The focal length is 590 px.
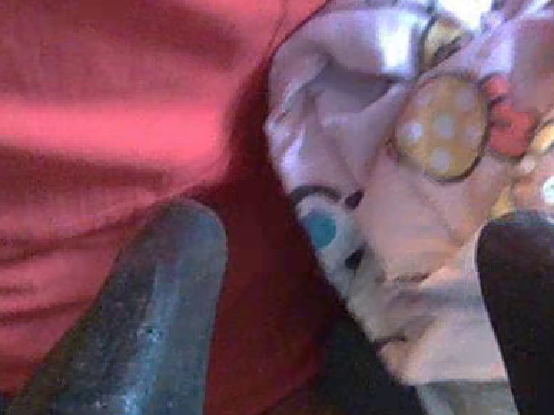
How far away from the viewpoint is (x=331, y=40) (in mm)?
276

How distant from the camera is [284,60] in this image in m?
0.28

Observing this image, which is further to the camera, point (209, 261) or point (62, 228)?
point (62, 228)

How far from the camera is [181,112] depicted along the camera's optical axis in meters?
0.24

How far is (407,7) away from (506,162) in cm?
9.3

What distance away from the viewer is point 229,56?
23.9 centimetres

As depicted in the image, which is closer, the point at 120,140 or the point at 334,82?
the point at 120,140

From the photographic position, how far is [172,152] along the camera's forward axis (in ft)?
0.83

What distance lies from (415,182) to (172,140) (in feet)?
0.35

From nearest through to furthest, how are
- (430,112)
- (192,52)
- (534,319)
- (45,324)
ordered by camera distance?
1. (534,319)
2. (192,52)
3. (430,112)
4. (45,324)

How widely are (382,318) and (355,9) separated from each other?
15.9cm

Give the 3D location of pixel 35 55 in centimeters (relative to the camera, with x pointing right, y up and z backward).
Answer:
(-6.7, 4.2, -16.2)

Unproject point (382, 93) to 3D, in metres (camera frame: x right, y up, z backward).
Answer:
(0.052, 0.056, -0.281)

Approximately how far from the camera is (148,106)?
0.717 ft

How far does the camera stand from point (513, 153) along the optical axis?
0.746ft

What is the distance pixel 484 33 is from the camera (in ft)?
0.87

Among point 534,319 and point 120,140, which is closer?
point 534,319

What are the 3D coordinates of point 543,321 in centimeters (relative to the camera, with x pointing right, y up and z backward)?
(3.7, -1.6, -7.7)

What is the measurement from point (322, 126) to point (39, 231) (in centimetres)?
13.7

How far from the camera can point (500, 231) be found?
0.313ft

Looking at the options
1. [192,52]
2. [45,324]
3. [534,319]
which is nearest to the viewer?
[534,319]

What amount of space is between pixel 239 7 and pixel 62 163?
0.09 m

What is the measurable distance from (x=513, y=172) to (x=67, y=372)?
201mm
